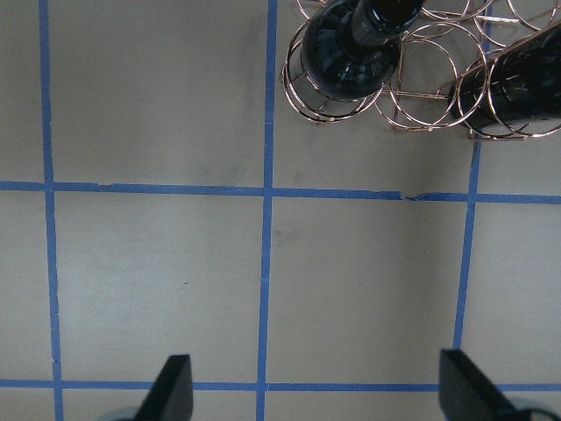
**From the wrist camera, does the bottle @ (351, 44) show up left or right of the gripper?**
Right, no doubt.

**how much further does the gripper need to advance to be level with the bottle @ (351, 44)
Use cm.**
11.4 cm or so.

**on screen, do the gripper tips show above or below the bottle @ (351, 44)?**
In the frame, the gripper tips are below the bottle @ (351, 44).

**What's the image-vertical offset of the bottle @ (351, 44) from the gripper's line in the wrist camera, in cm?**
The bottle @ (351, 44) is 15.5 cm up.

